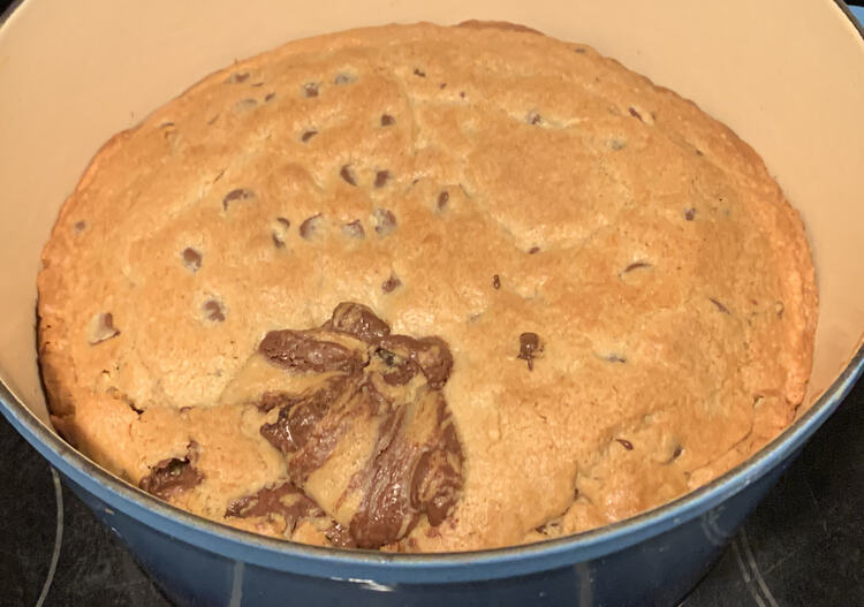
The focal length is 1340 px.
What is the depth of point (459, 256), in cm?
40.0
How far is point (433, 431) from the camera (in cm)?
36.4
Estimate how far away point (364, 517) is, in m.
0.356
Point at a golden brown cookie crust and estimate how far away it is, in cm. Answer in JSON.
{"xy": [436, 253], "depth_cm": 40.0}
